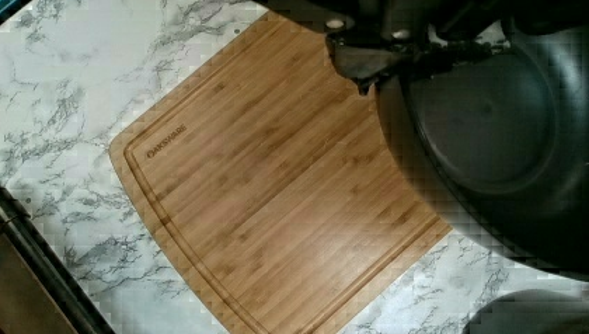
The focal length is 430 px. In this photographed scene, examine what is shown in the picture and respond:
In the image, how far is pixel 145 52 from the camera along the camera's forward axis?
488 millimetres

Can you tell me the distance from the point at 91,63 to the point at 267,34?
0.20 m

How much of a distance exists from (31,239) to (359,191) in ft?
1.00

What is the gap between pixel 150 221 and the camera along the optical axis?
17.71 inches

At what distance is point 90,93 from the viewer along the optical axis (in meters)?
0.49

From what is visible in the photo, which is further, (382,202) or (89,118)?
(89,118)

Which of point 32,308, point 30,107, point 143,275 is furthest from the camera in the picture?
point 30,107

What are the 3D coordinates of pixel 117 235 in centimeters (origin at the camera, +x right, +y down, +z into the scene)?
(-18.5, 7.1, 45.8)

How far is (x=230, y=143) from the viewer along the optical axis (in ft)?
1.48

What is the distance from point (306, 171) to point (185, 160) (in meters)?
0.13

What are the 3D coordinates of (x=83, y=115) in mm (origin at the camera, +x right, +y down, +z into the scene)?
(-233, -57, 484)

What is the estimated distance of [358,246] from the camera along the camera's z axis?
42.2 cm

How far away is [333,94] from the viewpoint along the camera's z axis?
0.45m

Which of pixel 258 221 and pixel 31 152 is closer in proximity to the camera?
pixel 258 221

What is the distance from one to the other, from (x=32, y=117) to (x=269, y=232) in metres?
0.30

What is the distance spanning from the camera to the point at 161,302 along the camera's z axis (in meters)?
0.44

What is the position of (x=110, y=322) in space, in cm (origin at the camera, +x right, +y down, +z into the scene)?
(-18.7, 15.7, 44.6)

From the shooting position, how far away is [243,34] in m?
0.47

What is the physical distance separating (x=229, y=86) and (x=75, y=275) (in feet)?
0.83

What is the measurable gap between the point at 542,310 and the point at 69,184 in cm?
48.4

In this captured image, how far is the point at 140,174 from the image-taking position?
459 mm

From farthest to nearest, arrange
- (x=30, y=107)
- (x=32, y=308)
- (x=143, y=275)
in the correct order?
1. (x=30, y=107)
2. (x=143, y=275)
3. (x=32, y=308)
